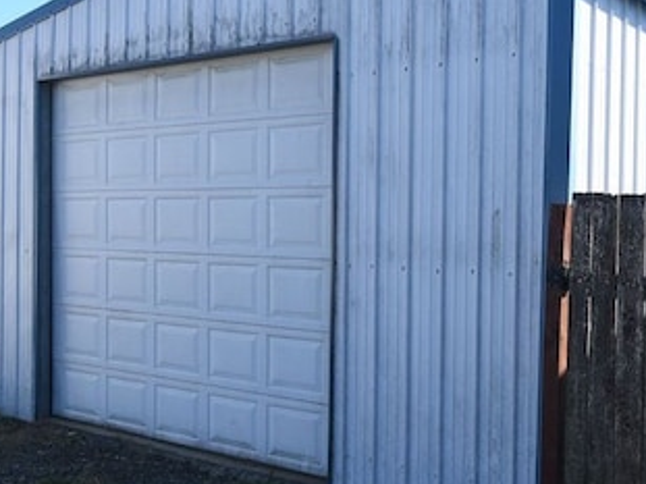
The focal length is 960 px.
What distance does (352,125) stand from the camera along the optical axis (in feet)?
18.2

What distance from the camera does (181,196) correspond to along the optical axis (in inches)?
268

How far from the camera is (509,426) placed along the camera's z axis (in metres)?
4.83

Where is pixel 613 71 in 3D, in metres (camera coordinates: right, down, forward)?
(1.63, -0.96, 5.32)

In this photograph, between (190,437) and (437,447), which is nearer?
(437,447)

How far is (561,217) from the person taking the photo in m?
4.57

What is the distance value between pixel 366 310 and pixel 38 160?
137 inches

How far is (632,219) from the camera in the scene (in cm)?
421

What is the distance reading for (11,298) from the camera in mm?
7919

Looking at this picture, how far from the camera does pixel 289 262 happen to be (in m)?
6.11

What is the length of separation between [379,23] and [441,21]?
1.41 feet

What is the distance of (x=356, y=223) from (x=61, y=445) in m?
3.02

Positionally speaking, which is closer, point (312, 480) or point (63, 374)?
point (312, 480)

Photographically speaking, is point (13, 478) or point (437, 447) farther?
point (13, 478)

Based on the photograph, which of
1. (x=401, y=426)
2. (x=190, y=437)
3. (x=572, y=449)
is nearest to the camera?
(x=572, y=449)

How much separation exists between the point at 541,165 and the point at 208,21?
2.69 metres

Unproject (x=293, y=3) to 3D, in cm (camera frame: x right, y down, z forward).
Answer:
(-17, -145, 586)

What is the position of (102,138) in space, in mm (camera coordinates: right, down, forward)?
(-1675, -794, 7428)

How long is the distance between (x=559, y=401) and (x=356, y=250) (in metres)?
1.55

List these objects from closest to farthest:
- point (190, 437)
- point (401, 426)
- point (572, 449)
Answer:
point (572, 449)
point (401, 426)
point (190, 437)

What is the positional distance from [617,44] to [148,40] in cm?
327

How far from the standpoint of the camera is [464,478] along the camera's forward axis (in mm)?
5008

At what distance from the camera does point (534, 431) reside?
473cm
